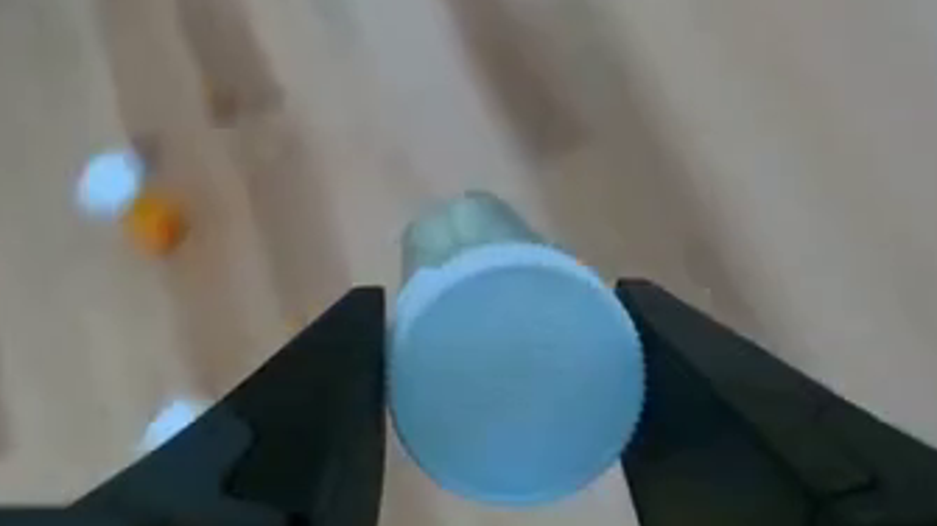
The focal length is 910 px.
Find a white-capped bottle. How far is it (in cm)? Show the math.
Position in the image: (516, 367)
Edges: (387, 349), (641, 349)
Apparent size = 641 − 387 = 254 px
True size ≈ 2.5 cm
Depth = focal length × true size / apparent size = 910 × 2.5 / 254 = 9.0 cm
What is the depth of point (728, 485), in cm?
7.1
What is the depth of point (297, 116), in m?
0.452
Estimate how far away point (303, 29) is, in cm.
47.2
